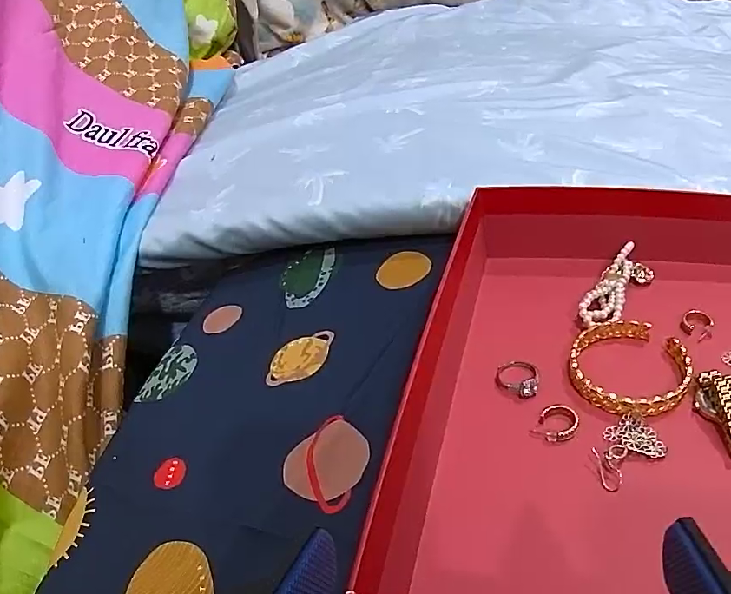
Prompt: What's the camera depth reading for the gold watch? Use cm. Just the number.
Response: 17.9

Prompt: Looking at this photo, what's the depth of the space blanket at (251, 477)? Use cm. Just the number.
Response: 23.4

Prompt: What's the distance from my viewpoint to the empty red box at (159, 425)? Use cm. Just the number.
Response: No empty red box in view.

